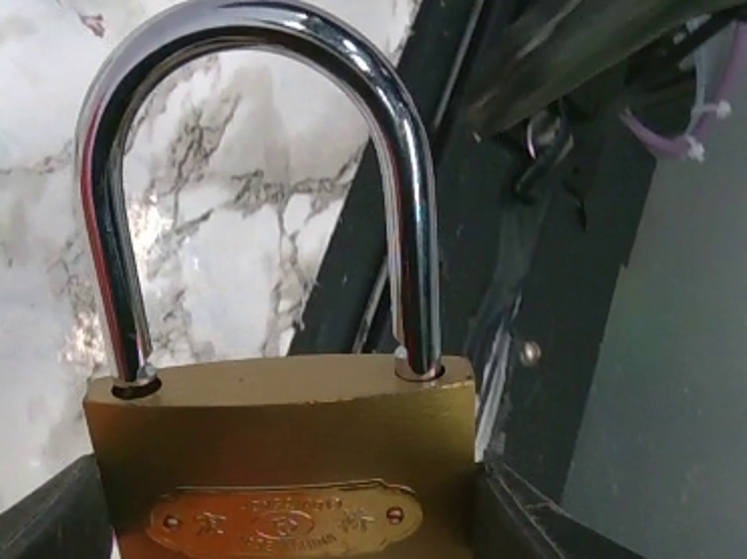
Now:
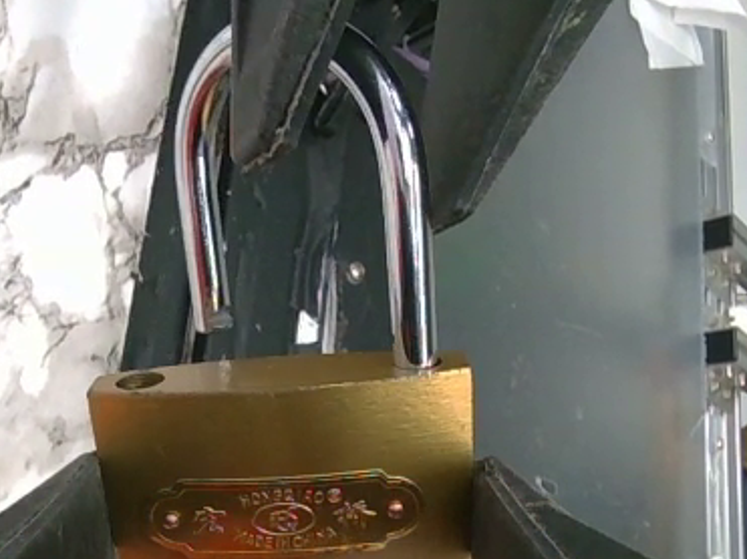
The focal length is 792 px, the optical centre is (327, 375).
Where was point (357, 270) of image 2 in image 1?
[532, 351]
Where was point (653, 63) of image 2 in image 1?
out of view
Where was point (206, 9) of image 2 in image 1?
[423, 55]
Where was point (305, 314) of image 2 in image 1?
hidden
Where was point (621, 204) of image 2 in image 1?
out of view
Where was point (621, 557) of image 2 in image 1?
on the gripper
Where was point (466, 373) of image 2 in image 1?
moved
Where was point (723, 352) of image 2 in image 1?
out of view
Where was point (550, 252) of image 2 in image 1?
out of view
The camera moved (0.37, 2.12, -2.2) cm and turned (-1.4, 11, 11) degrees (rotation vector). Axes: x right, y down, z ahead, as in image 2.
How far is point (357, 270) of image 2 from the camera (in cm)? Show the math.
Same point in image 1: (532, 351)
Lens distortion: small
Corrected for the turn = (532, 351) rotated by (1.4, -11, -11) degrees = (367, 309)
Parallax in y = 309 − 270 = 39 px
Pixels from centre = 309 − 375 = -66 px
Depth = (focal length × move down − pixels from centre × move ahead) / parallax = (792 × 2.12 − (-66) × (-2.2)) / 39 = (1679.04 − 145.2) / 39 = 1533.84 / 39 = 39.3 cm
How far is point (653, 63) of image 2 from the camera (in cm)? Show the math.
Same point in image 1: out of view, so can't triangulate
Estimated depth ≈ 68.6 cm
